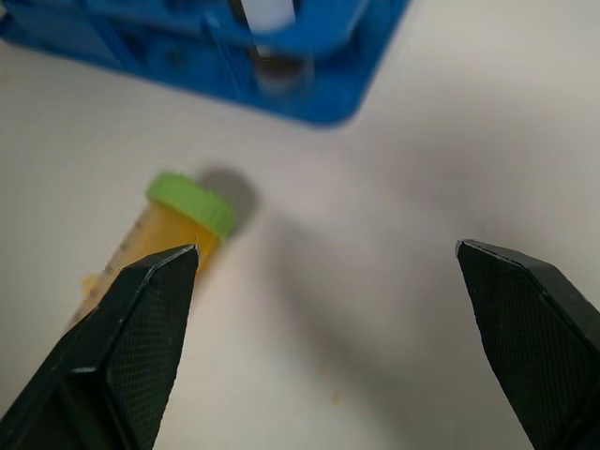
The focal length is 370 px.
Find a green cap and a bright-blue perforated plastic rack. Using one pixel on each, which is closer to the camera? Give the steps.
Green cap: at (172, 189), depth ≈ 13.8 cm
Bright-blue perforated plastic rack: at (127, 44), depth ≈ 19.7 cm
Compare the depths: 13.8 < 19.7
Closer: green cap
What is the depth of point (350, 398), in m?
0.126
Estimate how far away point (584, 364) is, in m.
0.058
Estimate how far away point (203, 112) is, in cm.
19.1
